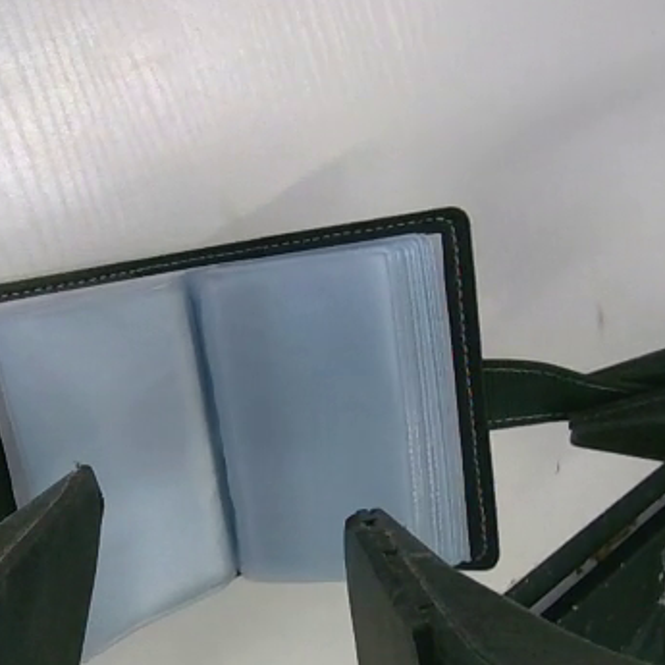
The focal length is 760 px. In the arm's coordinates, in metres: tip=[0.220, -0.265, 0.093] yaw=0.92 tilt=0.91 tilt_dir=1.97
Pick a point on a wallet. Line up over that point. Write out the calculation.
Wallet: pixel (257, 392)
Going straight down, the gripper lands at: (102, 476)
Gap right in the image ≈ 0.042 m
Gap up in the image ≈ 0.022 m
Image right, in the arm's axes = (cos(yaw), sin(yaw)) = (cos(0.92), sin(0.92)) = (0.606, 0.796)
Image up, in the arm's axes = (-sin(yaw), cos(yaw)) = (-0.796, 0.606)
Move = gap right × image right + gap up × image up = 0.042 × (0.606, 0.796) + 0.022 × (-0.796, 0.606) = (0.008, 0.047) m
Target = tip + move = (0.220, -0.265) + (0.008, 0.047) = (0.228, -0.218) m
Length of the move = √(0.008² + 0.047²) = 0.048 m
Lined up before the move (within 0.02 m)? 0.048 ≥ 0.02, so no
